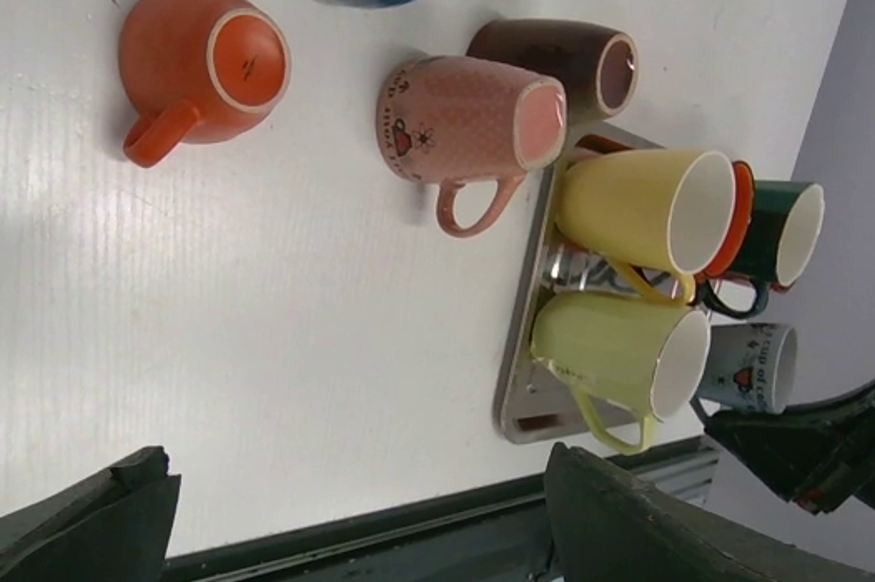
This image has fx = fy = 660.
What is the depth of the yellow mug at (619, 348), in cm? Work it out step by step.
Real size ≈ 12.3 cm
Edges: (557, 296), (685, 405)
Apparent size = √((685 − 557)² + (405 − 296)²) = 168 px
Depth = focal length × real size ÷ apparent size = 660 × 12.3 ÷ 168 = 48.3 cm
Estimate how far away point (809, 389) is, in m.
0.823
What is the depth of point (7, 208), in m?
0.262
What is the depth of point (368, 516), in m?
0.466
